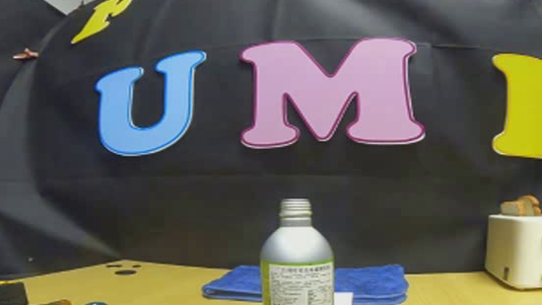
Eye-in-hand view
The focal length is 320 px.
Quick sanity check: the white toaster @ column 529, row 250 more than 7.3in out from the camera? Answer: yep
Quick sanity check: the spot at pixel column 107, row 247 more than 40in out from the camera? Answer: nope
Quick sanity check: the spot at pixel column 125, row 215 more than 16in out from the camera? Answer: yep
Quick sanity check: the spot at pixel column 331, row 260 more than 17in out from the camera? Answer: nope
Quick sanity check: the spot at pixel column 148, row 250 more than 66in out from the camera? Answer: nope
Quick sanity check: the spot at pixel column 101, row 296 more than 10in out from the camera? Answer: yep
